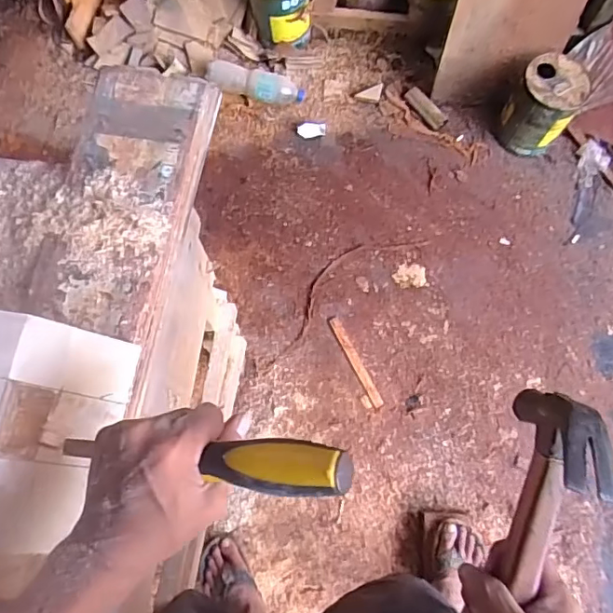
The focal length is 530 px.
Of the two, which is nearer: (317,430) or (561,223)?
(317,430)

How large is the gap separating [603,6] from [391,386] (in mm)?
1186

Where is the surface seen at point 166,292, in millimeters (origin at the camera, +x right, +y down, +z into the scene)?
(-141, -14, 535)

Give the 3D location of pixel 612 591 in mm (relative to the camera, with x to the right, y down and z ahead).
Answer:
(693, 645, 1203)

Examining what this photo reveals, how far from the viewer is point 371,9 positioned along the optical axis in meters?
1.60

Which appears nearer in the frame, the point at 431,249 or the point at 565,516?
the point at 565,516

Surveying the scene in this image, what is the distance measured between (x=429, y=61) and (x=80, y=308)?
4.939 ft

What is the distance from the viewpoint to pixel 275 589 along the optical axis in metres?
1.18

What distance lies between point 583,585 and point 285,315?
932mm

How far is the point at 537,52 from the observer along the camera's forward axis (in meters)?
1.41

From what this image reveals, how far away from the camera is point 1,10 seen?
1.68 metres

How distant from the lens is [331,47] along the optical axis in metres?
1.66

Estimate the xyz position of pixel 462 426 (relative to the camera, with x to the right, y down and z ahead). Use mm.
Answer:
(382, 293, 1301)

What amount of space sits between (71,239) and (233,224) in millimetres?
950

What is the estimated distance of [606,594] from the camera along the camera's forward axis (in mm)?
1201

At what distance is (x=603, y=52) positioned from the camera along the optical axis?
1.52 meters

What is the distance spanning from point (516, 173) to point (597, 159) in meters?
0.24

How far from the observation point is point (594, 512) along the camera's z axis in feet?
4.06

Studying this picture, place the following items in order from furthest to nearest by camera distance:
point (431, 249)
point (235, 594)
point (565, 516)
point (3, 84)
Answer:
point (3, 84), point (431, 249), point (565, 516), point (235, 594)

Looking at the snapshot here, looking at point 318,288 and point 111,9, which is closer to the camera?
point 318,288

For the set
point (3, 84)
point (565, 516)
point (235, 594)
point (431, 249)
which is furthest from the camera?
point (3, 84)

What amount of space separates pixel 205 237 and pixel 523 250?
2.845 ft

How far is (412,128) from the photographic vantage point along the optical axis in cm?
156.2
